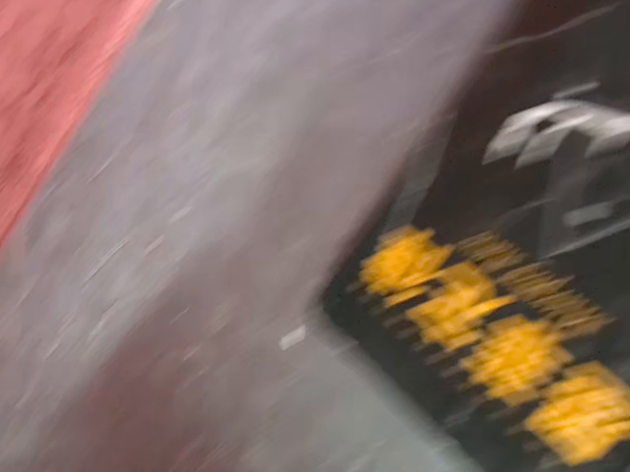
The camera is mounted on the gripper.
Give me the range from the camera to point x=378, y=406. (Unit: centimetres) 27.4 cm.
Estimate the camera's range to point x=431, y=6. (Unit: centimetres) 30.2 cm.
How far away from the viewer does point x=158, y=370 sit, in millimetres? 364 mm.
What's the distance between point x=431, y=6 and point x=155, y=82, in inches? 8.4 in.
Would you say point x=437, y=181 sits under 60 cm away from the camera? Yes.
